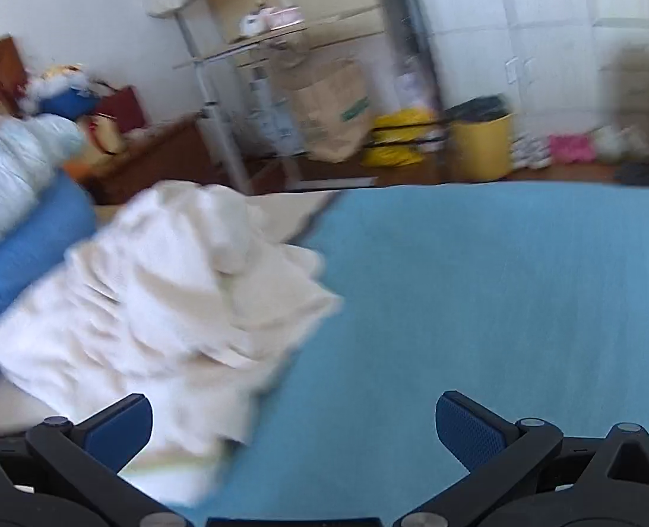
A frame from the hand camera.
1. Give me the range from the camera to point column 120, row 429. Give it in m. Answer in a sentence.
Seen from the camera, point column 120, row 429 lies at a depth of 0.101 metres.
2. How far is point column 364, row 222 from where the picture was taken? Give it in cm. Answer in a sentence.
Measured from the camera, point column 364, row 222 is 58.8 centimetres away.
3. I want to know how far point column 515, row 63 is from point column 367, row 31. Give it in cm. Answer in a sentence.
Point column 515, row 63 and point column 367, row 31 are 61.6 centimetres apart.
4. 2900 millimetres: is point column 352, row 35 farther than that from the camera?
no
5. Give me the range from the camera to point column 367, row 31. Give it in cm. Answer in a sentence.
Point column 367, row 31 sits 168.7 centimetres from the camera.
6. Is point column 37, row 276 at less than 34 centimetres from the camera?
no
